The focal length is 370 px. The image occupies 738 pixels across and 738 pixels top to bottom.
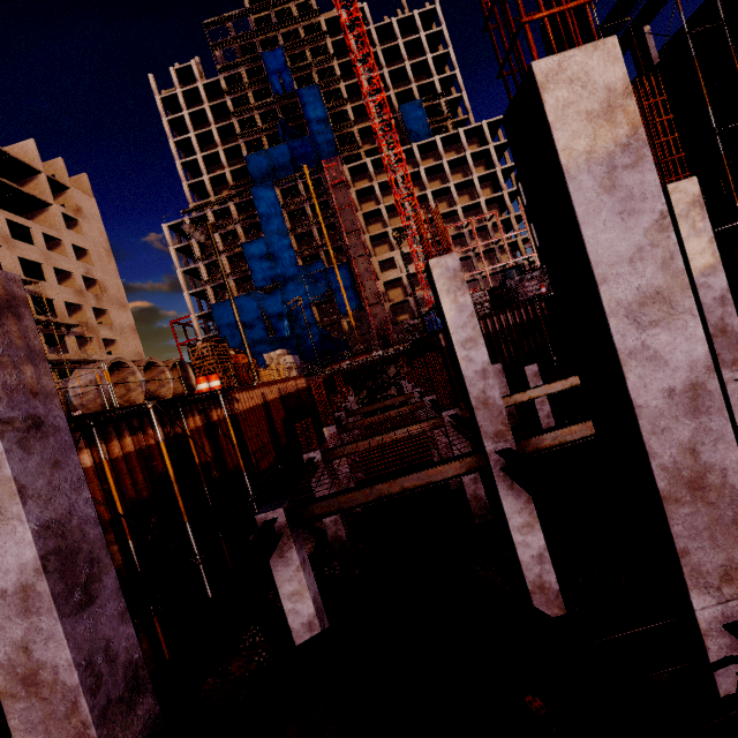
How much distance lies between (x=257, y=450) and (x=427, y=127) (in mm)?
65368

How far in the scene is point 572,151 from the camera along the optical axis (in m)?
2.55

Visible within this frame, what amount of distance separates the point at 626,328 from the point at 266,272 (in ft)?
205

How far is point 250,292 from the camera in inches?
2379

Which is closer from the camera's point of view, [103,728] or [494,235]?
[103,728]

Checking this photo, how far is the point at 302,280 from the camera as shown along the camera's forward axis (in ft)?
198

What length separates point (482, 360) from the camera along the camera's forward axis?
24.8 ft

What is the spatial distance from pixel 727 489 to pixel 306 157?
7296 cm

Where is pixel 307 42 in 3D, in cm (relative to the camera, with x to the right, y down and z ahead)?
(-1076, -5703, 6438)

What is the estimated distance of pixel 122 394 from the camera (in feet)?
40.8

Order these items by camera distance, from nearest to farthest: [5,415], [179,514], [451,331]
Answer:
[5,415] < [451,331] < [179,514]

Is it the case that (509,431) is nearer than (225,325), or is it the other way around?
(509,431)

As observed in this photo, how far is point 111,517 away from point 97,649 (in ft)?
25.0

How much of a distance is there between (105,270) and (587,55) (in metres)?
60.8

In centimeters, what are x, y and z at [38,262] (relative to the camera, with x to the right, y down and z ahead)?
(-3511, -1134, 3922)

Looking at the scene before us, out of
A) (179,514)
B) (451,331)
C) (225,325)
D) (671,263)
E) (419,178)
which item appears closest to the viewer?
(671,263)

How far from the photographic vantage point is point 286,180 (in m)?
61.1

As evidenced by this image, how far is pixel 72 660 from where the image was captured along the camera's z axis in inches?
106

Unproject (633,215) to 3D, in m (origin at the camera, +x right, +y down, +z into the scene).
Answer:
(1.83, -1.07, 2.56)

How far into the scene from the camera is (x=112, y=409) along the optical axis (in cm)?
773

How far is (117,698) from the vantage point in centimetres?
295

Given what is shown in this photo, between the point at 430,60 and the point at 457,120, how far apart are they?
1123 centimetres

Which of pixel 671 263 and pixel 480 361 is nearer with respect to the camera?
pixel 671 263
